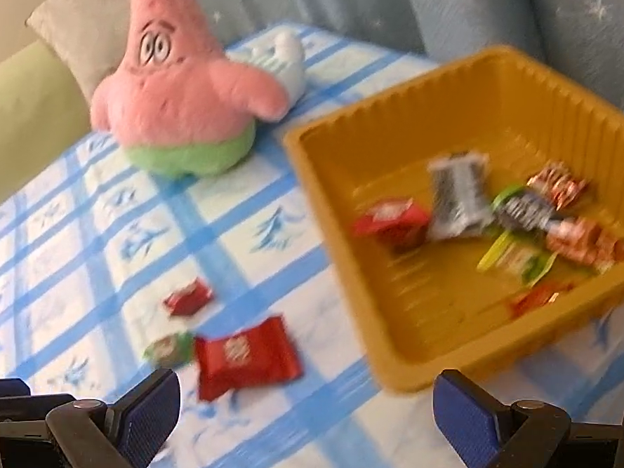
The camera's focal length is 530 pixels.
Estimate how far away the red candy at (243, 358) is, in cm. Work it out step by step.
True size ≈ 6.3 cm
Edge pixels: (199, 370), (293, 345)
Apparent size = √((293 - 199)² + (370 - 345)²) = 97 px
Depth = focal length · true size / apparent size = 530 · 6.3 / 97 = 34.4 cm
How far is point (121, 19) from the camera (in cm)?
131.9
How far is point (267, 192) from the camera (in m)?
0.497
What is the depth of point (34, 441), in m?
0.079
